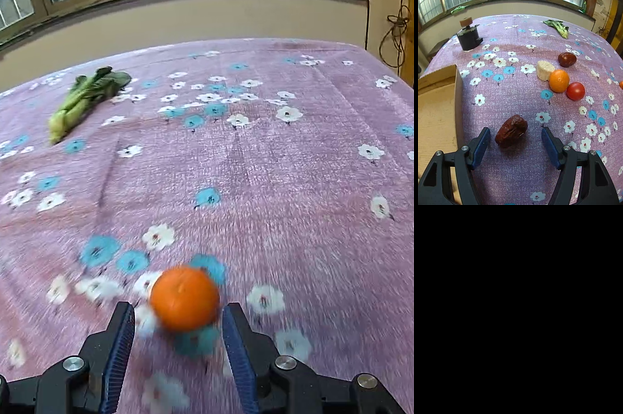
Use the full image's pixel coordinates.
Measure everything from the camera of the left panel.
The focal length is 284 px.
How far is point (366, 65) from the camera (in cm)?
30.8
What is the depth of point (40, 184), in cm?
24.8
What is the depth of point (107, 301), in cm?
15.2
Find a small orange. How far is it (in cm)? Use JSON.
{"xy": [185, 299], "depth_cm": 13.0}
